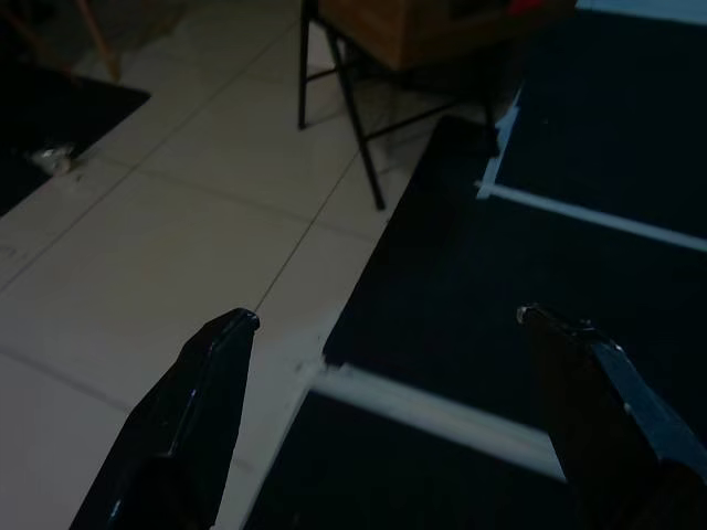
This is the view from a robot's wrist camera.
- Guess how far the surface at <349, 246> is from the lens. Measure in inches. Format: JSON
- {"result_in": 42}
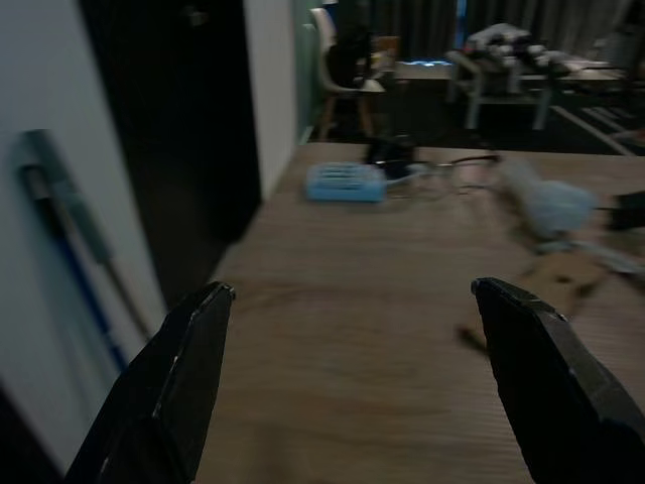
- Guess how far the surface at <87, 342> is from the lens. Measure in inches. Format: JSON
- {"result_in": 26}
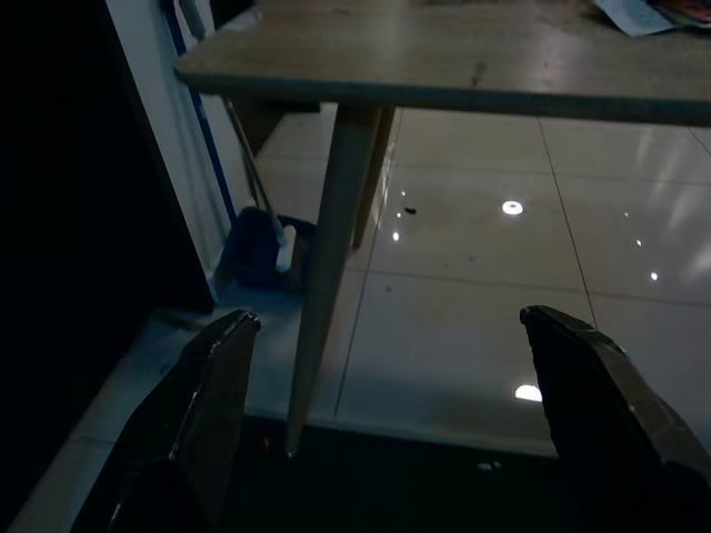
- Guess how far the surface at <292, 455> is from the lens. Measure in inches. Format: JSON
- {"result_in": 34}
